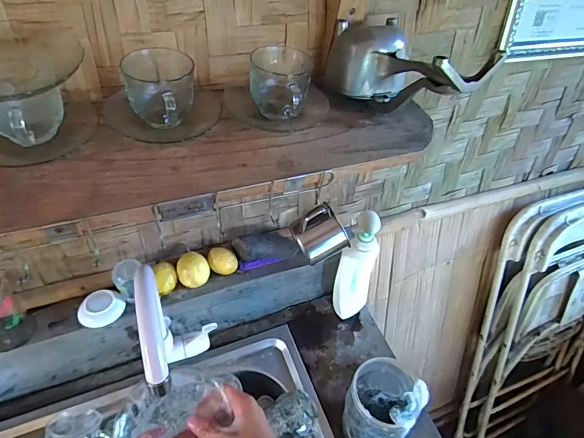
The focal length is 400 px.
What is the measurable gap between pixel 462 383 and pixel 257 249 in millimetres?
996

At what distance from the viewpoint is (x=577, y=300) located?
1.18m

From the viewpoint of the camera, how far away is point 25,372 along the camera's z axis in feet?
2.20

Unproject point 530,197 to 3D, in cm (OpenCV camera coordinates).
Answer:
(63.1, -5.8, 104.9)

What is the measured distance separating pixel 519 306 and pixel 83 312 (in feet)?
3.58

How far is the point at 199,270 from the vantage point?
692mm

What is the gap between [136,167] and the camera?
450 millimetres

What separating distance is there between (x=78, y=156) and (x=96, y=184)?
0.05 metres

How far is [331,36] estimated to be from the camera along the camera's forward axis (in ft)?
1.87

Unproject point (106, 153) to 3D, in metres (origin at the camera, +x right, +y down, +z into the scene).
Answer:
(-0.210, -0.075, 0.456)

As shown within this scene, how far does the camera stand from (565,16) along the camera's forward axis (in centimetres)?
74.6

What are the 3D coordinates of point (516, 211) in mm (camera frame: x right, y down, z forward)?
(600, -21, 1062)

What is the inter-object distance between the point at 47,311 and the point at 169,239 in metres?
0.22

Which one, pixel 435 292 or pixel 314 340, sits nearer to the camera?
pixel 314 340

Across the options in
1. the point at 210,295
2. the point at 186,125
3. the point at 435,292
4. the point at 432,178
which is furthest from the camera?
the point at 435,292

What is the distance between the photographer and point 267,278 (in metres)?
0.76

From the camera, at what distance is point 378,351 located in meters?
0.78

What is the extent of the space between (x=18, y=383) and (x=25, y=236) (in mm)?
422

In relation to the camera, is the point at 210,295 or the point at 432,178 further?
the point at 432,178

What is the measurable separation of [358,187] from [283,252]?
20.8cm

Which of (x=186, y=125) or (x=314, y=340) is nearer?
(x=186, y=125)

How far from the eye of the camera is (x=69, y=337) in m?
0.65

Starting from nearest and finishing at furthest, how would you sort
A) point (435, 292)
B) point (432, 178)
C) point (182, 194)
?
point (182, 194), point (432, 178), point (435, 292)
